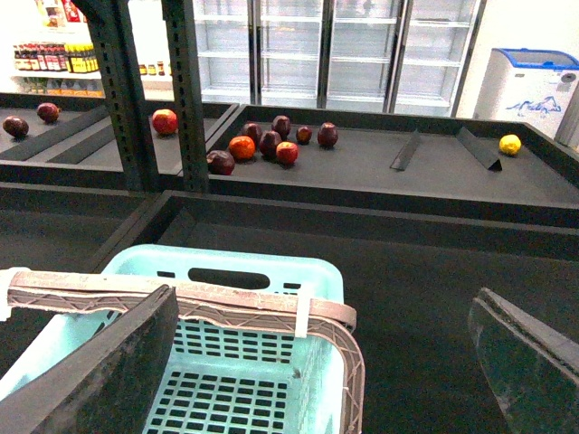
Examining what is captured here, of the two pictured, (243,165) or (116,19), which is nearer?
(116,19)

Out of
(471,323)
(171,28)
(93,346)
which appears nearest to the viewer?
(93,346)

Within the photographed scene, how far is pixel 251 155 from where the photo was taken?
1.253 metres

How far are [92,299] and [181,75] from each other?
1.858ft

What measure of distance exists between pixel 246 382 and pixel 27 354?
27.4 cm

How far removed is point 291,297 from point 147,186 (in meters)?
0.759

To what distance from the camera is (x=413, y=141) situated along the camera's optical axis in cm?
138.9

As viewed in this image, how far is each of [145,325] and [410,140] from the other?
1.424m

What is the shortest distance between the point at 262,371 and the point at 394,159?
95.3 centimetres

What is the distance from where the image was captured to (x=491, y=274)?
2.463ft

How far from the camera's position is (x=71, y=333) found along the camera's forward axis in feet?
1.232

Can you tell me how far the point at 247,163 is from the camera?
1219 millimetres

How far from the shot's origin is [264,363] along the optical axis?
20.40 inches

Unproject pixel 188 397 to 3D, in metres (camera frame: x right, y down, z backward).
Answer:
(-0.137, 0.239, -0.487)

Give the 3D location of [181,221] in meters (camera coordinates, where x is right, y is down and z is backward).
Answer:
(-0.252, -0.001, -0.846)

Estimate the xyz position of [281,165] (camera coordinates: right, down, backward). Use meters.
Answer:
(-0.025, -0.186, -1.210)

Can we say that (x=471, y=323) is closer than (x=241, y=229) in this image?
Yes

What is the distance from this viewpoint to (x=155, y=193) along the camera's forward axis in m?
0.901

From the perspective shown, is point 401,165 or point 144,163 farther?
point 401,165

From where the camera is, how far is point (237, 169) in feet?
3.847

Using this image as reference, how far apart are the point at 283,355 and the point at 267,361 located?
0.025 metres

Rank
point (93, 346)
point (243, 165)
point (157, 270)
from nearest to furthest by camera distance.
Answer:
point (93, 346)
point (157, 270)
point (243, 165)

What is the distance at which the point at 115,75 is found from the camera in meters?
0.746
